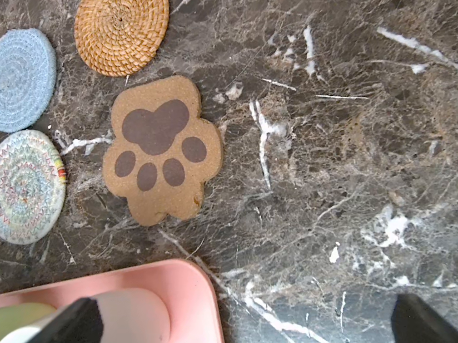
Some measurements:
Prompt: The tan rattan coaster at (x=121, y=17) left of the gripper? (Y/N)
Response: Y

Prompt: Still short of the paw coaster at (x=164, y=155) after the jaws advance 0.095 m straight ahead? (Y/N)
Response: Y

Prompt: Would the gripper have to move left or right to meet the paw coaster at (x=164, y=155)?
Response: left

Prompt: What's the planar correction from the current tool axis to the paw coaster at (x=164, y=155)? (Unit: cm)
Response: 7.5 cm left, 4.5 cm down

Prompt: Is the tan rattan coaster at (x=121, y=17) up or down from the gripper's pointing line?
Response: up

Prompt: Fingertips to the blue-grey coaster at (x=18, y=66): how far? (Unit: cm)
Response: ~35.9 cm

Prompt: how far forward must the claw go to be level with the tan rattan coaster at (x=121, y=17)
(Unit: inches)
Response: ~10.1 in

